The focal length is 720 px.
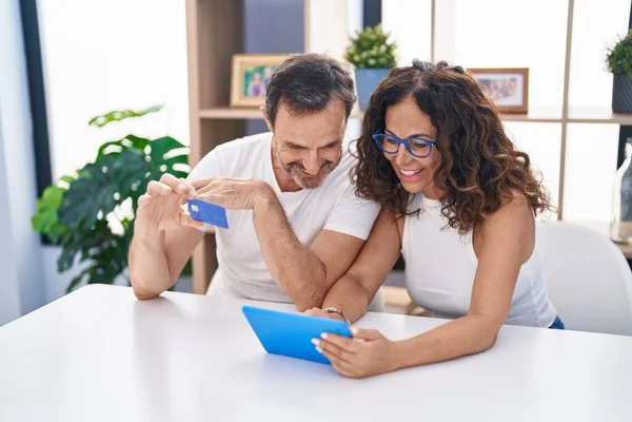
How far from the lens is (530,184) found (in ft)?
5.40

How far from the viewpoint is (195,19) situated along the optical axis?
2.60 metres

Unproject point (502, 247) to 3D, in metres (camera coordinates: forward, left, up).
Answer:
(1.54, -0.40, -0.08)

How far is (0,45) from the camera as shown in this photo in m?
3.32

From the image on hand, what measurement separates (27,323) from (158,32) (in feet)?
6.87

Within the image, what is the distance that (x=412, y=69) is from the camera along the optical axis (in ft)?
5.42

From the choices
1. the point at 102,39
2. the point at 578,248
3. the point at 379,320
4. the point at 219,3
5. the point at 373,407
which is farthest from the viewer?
the point at 102,39

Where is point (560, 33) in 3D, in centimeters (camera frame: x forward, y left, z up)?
(269, -92, 66)

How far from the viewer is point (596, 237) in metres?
1.95

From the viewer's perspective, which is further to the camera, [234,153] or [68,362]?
[234,153]

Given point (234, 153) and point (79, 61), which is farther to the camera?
point (79, 61)

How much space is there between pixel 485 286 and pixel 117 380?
760 mm

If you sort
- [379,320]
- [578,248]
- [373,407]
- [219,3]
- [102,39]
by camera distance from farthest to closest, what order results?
[102,39] → [219,3] → [578,248] → [379,320] → [373,407]

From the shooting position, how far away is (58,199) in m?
3.19

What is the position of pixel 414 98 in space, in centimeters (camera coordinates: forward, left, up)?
(161, -22, 25)

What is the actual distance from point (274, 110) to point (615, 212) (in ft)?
4.18

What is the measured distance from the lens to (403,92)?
63.7 inches

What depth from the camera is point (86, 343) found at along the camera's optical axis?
148cm

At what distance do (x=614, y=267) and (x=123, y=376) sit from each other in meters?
1.30

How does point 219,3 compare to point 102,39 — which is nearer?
point 219,3

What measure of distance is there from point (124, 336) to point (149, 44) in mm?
2189

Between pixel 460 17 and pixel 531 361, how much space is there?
179cm

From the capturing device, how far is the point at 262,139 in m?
2.03
